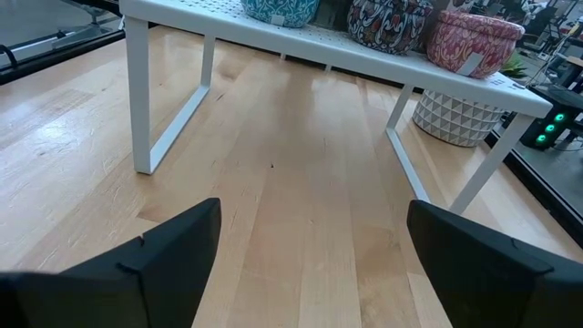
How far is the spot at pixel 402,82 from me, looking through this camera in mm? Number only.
216

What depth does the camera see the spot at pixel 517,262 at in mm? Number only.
62

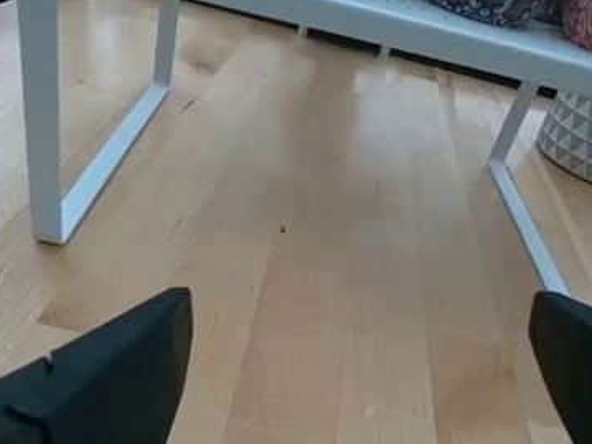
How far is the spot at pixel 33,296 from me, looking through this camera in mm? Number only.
257

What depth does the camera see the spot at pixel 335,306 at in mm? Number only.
294

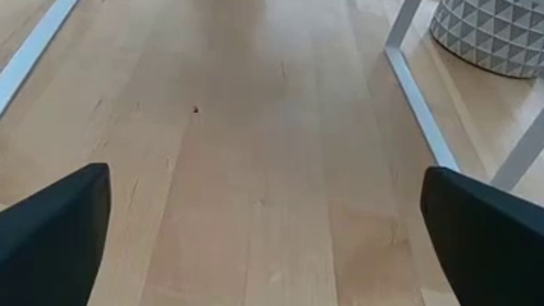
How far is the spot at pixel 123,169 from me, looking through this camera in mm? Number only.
275

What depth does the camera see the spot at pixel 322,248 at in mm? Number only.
277

